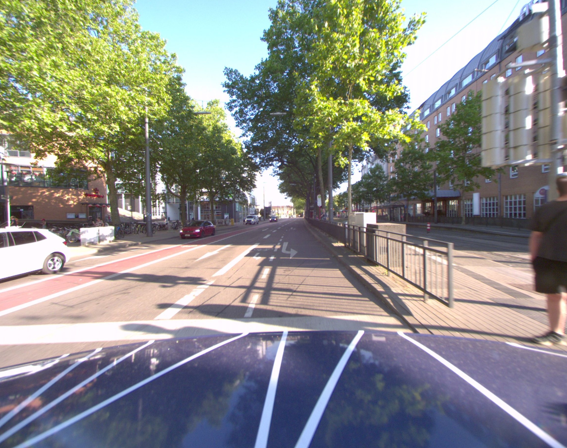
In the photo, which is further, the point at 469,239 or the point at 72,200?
the point at 72,200

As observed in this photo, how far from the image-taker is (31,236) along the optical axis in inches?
261

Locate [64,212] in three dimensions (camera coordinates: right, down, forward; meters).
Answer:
(-34.80, -1.78, 36.05)

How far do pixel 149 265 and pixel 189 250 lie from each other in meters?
3.39

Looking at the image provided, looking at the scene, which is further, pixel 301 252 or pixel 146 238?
pixel 146 238

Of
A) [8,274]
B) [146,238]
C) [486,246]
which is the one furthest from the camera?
[146,238]

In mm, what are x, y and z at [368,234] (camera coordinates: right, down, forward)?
(2286, 264, 5966)

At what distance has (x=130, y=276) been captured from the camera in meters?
6.89

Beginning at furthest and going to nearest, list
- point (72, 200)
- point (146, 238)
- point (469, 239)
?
point (72, 200)
point (146, 238)
point (469, 239)

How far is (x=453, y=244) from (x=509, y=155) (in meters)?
9.76

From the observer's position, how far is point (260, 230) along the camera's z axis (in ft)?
85.8

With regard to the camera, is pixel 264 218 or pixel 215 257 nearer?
pixel 215 257

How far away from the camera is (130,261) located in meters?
9.30

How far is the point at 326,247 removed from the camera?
1003cm

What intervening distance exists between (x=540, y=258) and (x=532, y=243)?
165mm

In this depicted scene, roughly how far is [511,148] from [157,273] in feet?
29.3

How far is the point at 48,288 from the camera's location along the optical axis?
19.6 ft

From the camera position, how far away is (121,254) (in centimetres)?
1137

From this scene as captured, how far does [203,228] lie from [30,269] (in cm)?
1185

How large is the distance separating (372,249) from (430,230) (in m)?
17.1

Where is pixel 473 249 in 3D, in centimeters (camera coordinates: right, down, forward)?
(825, 112, 957)

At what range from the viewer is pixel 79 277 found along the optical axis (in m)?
6.93

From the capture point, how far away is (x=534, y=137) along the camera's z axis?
3.21 m
